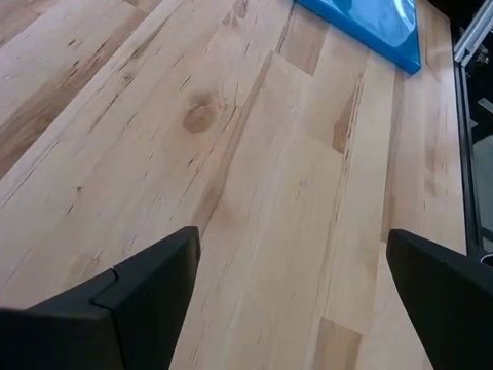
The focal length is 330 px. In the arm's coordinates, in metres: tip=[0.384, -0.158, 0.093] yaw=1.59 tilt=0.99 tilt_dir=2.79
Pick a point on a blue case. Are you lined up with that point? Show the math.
Blue case: at (377, 21)
Where the gripper would land if lowered vertically: (211, 299)
Gap right in the picture ≈ 0.150 m
Gap up in the picture ≈ 0.307 m
Picture right, in the arm's axes = (cos(yaw), sin(yaw)) = (cos(1.59), sin(1.59)) = (-0.019, 1.000)
Picture up, in the arm's axes = (-sin(yaw), cos(yaw)) = (-1.000, -0.019)
Move = gap right × picture right + gap up × picture up = 0.150 × (-0.019, 1.000) + 0.307 × (-1.000, -0.019) = (-0.310, 0.144) m
New position = tip + move = (0.384, -0.158) + (-0.310, 0.144) = (0.074, -0.014) m
Distance to move = √((-0.310)² + 0.144²) = 0.342 m
Lined up (within 0.02 m)? 0.342 ≥ 0.02, so no
